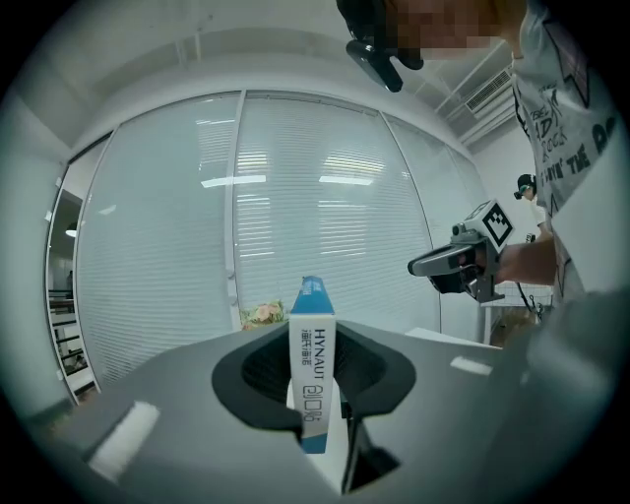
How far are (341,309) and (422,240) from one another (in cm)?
65.6

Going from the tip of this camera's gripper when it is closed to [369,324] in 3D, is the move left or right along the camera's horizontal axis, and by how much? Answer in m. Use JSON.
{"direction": "right", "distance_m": 0.251}

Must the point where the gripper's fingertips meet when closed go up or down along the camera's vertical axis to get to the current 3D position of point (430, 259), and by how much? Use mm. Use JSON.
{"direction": "up", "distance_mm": 39}

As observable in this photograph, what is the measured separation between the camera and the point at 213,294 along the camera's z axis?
0.48 meters

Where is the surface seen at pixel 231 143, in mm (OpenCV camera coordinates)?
(-409, -532, 587)

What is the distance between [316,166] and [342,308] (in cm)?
68.7

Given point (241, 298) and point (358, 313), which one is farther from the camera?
point (358, 313)

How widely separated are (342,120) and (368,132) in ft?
0.67

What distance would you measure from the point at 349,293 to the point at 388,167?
31.84 inches

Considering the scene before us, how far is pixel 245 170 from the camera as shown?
0.59m

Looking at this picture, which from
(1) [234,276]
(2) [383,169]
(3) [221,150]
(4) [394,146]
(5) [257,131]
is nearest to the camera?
(1) [234,276]

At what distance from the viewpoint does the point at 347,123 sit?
2.689 feet

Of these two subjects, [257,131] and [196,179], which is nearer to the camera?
[196,179]

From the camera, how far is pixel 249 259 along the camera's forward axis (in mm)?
548

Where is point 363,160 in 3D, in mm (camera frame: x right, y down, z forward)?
(292, -528, 777)

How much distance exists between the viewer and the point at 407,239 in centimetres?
75.6

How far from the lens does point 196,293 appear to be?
46.7 centimetres

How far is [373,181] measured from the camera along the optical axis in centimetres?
76.5

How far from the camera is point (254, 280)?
541mm

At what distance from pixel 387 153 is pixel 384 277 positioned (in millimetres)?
831

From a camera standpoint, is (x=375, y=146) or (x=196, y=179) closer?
(x=196, y=179)

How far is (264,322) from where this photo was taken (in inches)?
15.77

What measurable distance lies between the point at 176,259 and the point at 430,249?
1.32 m

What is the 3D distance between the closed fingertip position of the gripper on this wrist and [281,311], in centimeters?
38.6

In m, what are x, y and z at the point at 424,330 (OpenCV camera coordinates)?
(0.576, 0.420, 0.613)

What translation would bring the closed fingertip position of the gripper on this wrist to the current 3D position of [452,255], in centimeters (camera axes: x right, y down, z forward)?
(19.8, -4.5, 6.4)

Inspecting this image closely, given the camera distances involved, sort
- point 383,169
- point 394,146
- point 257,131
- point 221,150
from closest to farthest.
point 221,150 → point 257,131 → point 383,169 → point 394,146
